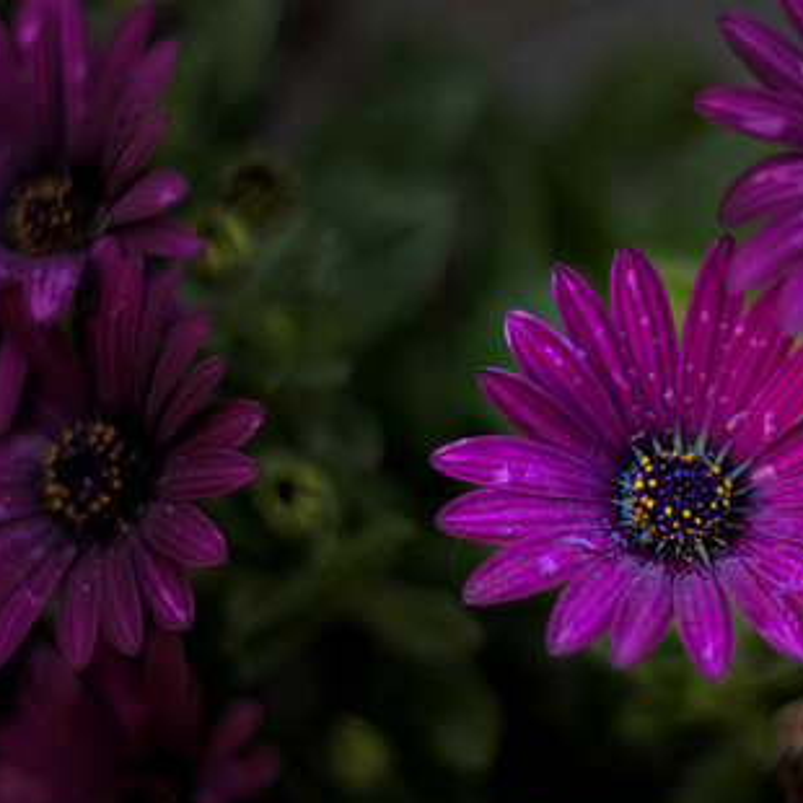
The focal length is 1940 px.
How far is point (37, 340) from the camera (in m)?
0.234
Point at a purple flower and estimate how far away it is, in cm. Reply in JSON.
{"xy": [672, 470], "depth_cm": 24.6}
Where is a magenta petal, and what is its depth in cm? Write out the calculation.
Position in the image: (646, 332)
Edge pixels: (628, 247), (667, 426)
Span in the image = sqrt((667 - 628)**2 + (426 - 247)**2) = 183 px
Real span ~ 2.2 cm
Distance = focal length * real span / span in the image = 1940 * 2.2 / 183 = 23.3 cm
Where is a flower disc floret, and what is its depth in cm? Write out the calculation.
Position in the image: (94, 480)
Edge pixels: (84, 423), (104, 537)
Span in the image = sqrt((104 - 84)**2 + (537 - 423)**2) = 116 px
Real span ~ 1.4 cm
Distance = focal length * real span / span in the image = 1940 * 1.4 / 116 = 23.4 cm
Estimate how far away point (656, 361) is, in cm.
23.6
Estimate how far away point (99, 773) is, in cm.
24.7
